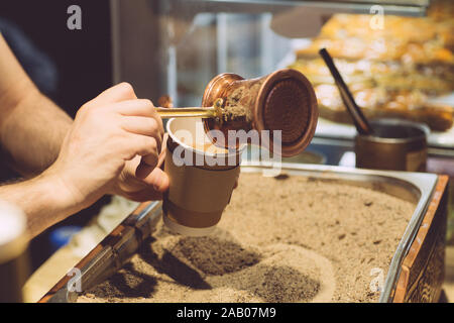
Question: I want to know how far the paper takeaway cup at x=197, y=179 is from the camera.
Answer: 688 millimetres.

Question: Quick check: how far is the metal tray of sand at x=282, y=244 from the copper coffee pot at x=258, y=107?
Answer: 246 millimetres.

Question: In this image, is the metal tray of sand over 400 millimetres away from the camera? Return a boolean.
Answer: True

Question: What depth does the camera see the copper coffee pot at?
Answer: 624 millimetres.

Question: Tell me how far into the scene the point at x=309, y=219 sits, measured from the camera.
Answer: 869 millimetres.

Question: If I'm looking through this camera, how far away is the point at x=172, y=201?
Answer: 719 millimetres.

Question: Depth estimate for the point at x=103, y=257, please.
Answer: 722 millimetres.

